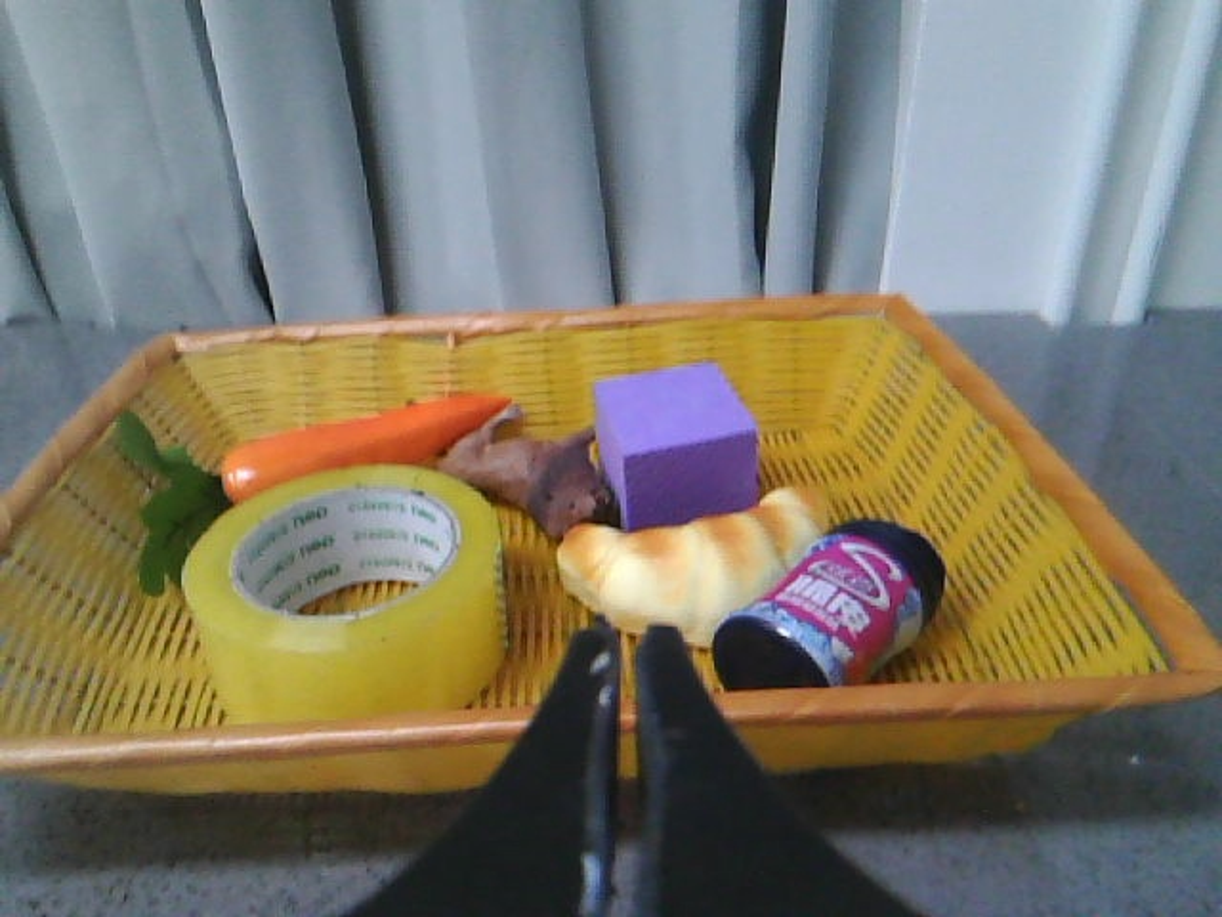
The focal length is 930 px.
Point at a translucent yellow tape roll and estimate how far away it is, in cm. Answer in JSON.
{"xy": [319, 533], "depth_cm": 37.7}
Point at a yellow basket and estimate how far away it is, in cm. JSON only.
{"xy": [1058, 625], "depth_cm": 31.0}
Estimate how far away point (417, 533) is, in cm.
38.2
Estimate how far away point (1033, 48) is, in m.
0.570
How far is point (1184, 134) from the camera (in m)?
0.578
